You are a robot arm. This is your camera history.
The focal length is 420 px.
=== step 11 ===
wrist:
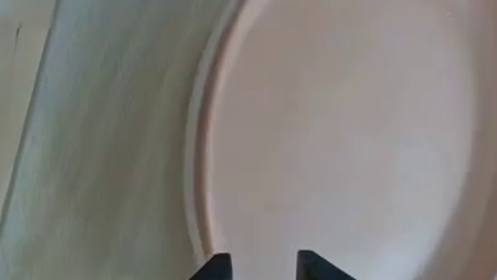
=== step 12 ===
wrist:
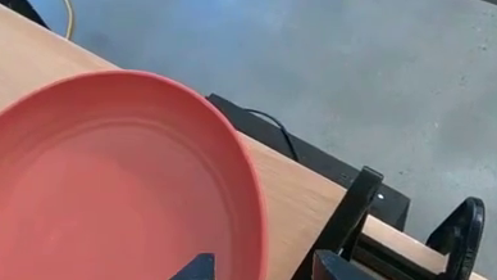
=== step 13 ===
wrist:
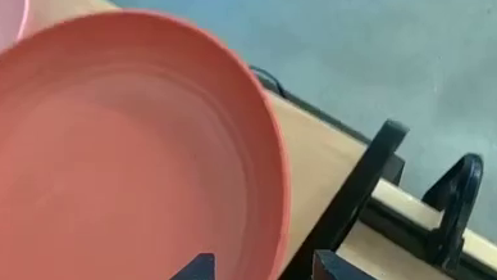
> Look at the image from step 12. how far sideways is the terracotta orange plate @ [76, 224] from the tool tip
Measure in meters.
left by 0.09 m
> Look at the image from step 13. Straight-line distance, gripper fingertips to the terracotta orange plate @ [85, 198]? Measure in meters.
around 0.13 m
